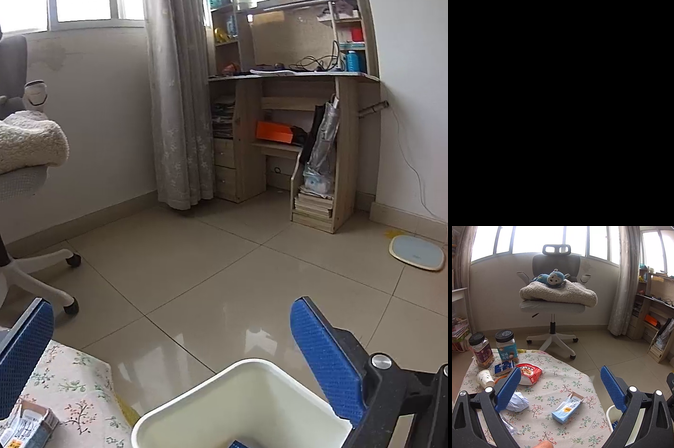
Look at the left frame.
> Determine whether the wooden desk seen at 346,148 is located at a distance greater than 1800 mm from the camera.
Nope.
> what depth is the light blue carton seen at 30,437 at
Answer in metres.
Approx. 0.217 m.
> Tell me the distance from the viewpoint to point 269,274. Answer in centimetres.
Approx. 104.9 cm.
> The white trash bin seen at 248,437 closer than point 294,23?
Yep.
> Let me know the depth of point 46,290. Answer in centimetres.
Approx. 79.5 cm.
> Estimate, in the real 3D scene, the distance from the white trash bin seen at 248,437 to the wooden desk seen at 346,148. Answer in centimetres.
Approx. 115.0 cm.
